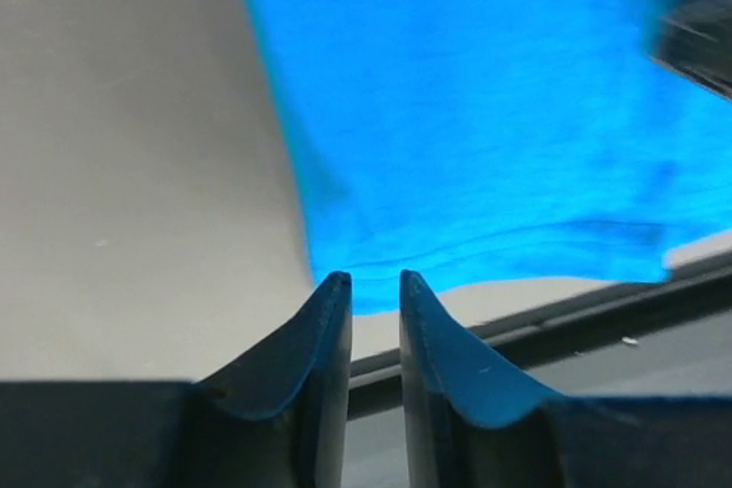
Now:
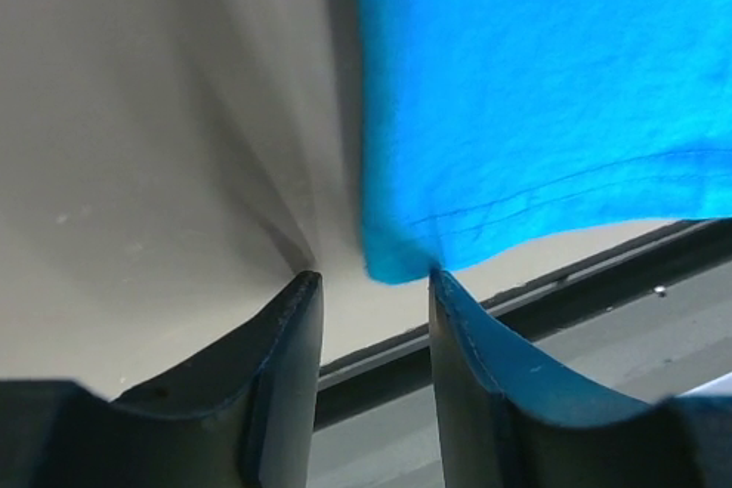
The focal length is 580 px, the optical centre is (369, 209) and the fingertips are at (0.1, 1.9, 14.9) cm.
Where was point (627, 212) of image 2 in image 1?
[542, 269]
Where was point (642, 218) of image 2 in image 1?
[557, 275]
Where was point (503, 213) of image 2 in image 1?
[427, 265]
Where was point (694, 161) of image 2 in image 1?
[596, 231]
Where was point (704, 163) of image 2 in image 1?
[606, 233]
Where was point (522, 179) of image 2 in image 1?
[440, 238]
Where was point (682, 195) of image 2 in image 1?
[589, 259]
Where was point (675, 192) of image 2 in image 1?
[582, 256]
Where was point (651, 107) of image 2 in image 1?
[547, 185]
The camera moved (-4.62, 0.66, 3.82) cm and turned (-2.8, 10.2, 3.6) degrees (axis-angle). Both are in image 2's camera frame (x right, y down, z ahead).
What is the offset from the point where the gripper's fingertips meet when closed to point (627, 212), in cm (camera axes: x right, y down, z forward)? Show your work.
Match in image 1: (542, 269)
Lens distortion: small
Corrected for the turn = (542, 269) rotated by (2.8, -10.2, -3.6) degrees = (436, 231)
Disparity in x = 436 − 627 = -191 px
Pixels from centre = 436 − 369 = 67 px
Depth = (focal length × move right − pixels from centre × move ahead) / disparity = (580 × (-4.62) − 67 × 3.82) / (-191) = (-2679.6 − 255.94) / (-191) = -2935.54 / (-191) = 15.4 cm
Right of the camera = (x − centre x) × depth / focal length = (627 − 369) × 15.4 / 580 = 6.9 cm
Down from the camera = (y − centre y) × depth / focal length = (212 − 209) × 15.4 / 580 = 0.1 cm
Offset = (right, down, depth) − fingertips = (6.9, 0.1, 15.4) − (0.1, 1.9, 14.9) = (6.8, -1.8, 0.5) cm
Is that point where the fingertips would close? no
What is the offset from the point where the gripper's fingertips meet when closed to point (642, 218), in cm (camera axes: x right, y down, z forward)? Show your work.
Match in image 1: (557, 275)
Lens distortion: small
Corrected for the turn = (557, 275) rotated by (2.8, -10.2, -3.6) degrees = (450, 236)
Disparity in x = 450 − 642 = -192 px
Pixels from centre = 450 − 369 = 81 px
Depth = (focal length × move right − pixels from centre × move ahead) / disparity = (580 × (-4.62) − 81 × 3.82) / (-192) = (-2679.6 − 309.42) / (-192) = -2989.02 / (-192) = 15.6 cm
Right of the camera = (x − centre x) × depth / focal length = (642 − 369) × 15.6 / 580 = 7.3 cm
Down from the camera = (y − centre y) × depth / focal length = (218 − 209) × 15.6 / 580 = 0.2 cm
Offset = (right, down, depth) − fingertips = (7.3, 0.2, 15.6) − (0.1, 1.9, 14.9) = (7.2, -1.7, 0.7) cm
Is that point where the fingertips would close? no
